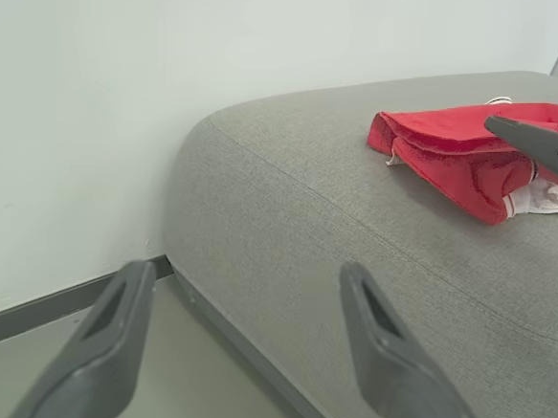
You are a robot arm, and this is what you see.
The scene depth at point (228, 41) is 69.4 cm.
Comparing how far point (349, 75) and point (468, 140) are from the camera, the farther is point (349, 75).
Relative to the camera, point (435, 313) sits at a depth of 42.9 cm.
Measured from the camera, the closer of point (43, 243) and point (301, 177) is point (301, 177).
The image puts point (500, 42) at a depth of 126.7 cm.
